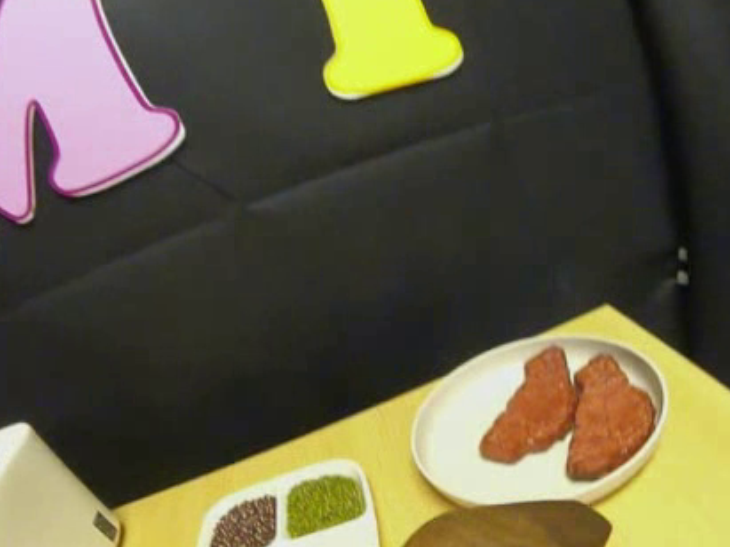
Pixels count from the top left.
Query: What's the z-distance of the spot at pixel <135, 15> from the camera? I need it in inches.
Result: 21 in
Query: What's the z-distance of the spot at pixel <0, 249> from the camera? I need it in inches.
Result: 21 in
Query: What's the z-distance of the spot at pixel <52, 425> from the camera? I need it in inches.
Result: 23 in
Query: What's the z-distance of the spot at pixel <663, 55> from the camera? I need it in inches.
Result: 26 in
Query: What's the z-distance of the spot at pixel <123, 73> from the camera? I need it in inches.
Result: 21 in
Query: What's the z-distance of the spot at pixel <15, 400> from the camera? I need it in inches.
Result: 23 in
